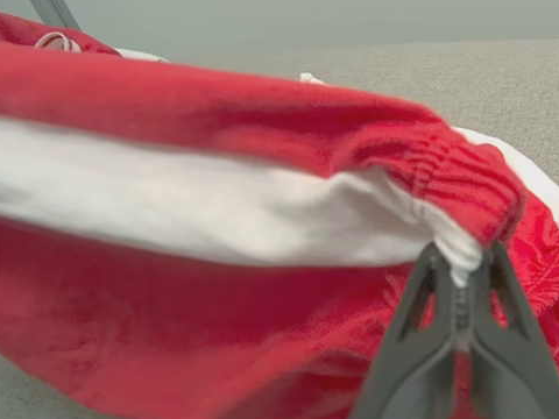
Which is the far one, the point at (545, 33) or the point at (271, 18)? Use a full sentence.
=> When the point at (545, 33) and the point at (271, 18) are compared by camera distance, the farther is the point at (271, 18).
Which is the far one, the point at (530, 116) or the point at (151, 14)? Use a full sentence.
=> When the point at (530, 116) and the point at (151, 14) are compared by camera distance, the farther is the point at (151, 14).
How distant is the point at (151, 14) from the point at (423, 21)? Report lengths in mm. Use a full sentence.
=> The real-world distance between the point at (423, 21) and the point at (151, 14) is approximately 468 millimetres.
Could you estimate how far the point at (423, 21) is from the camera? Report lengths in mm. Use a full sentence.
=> Looking through the camera, the point at (423, 21) is about 771 millimetres away.
